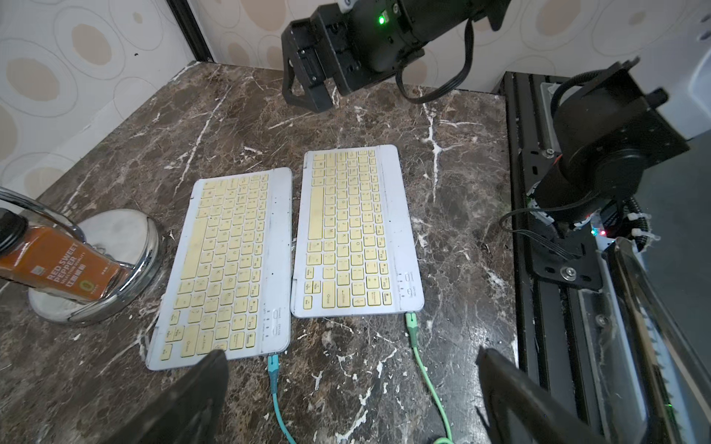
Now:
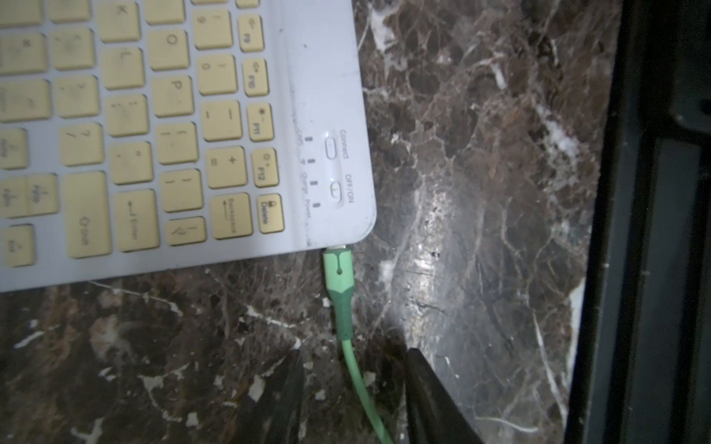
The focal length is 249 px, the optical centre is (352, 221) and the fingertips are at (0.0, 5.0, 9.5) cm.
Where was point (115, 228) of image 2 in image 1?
[337, 299]
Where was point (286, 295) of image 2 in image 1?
[391, 329]
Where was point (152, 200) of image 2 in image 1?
[349, 290]
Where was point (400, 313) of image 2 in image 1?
[436, 342]
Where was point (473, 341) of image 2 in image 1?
[468, 358]
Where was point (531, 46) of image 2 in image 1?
[478, 246]
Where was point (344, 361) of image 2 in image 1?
[415, 359]
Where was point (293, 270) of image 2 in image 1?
[393, 320]
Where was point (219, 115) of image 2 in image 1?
[371, 265]
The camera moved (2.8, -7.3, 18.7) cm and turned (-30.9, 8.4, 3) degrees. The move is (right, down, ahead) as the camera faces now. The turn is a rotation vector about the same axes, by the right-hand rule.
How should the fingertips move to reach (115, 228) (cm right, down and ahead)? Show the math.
Match in image 1: (337, 299)
Lens distortion: small
With the camera's turn undone = (337, 299) rotated by (30.9, -8.4, -3) degrees = (300, 163)
Parallax in x = 300 - 115 = 185 px
Pixels from centre = 300 - 352 = -52 px
Depth = (focal length * move right - pixels from centre * move ahead) / parallax = (249 * 2.8 - (-52) * 18.7) / 185 = (697.2 - (-972.4)) / 185 = 1669.6 / 185 = 9.0 cm
Right of the camera = (x - centre x) * depth / focal length = (115 - 352) * 9.0 / 249 = -8.6 cm
Down from the camera = (y - centre y) * depth / focal length = (228 - 221) * 9.0 / 249 = 0.3 cm
Offset = (right, down, depth) - fingertips = (-8.6, 0.3, 9.0) - (0.0, 5.0, 9.5) = (-8.6, -4.7, -0.5) cm
Between the fingers? no
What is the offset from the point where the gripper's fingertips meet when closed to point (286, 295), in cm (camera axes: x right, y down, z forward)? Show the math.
Match in image 1: (391, 329)
Lens distortion: small, but non-square pixels can throw off triangulation
Depth by eye: about 9.9 cm
Right of the camera: about -2.6 cm
Down from the camera: about 2.8 cm
Offset = (right, down, depth) - fingertips = (-2.6, 2.8, 9.9) - (0.0, 5.0, 9.5) = (-2.6, -2.2, 0.4) cm
Between the fingers? no
